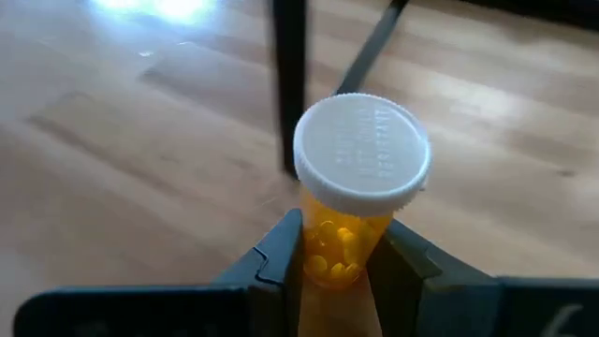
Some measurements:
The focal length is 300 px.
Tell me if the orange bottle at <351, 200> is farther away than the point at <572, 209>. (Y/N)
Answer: N
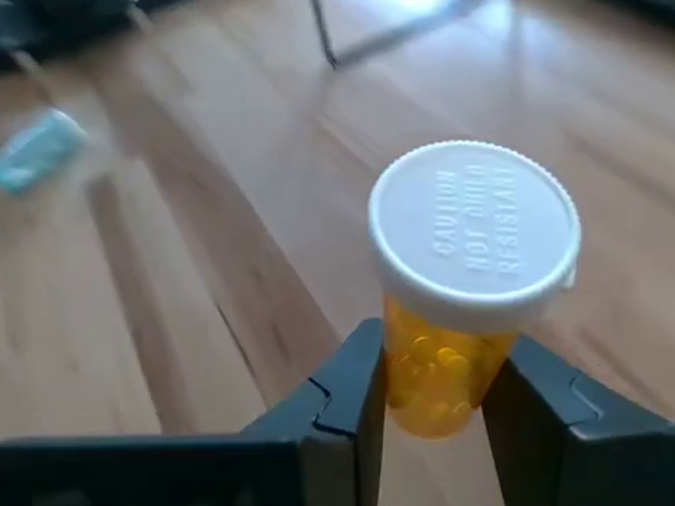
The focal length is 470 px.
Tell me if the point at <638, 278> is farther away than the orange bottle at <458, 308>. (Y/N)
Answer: Y
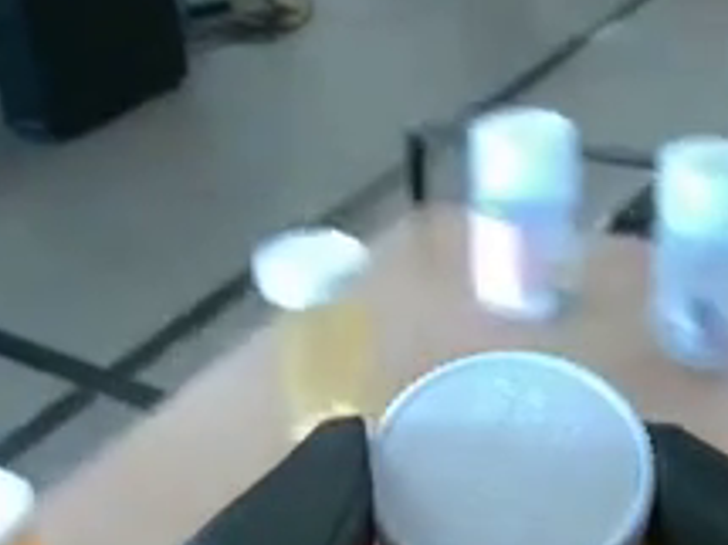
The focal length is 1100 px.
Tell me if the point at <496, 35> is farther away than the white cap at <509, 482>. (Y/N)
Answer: Y
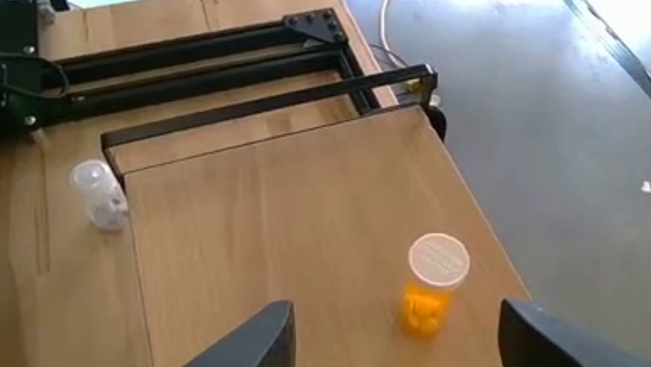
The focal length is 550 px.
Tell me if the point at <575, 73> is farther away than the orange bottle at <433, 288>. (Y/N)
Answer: Y
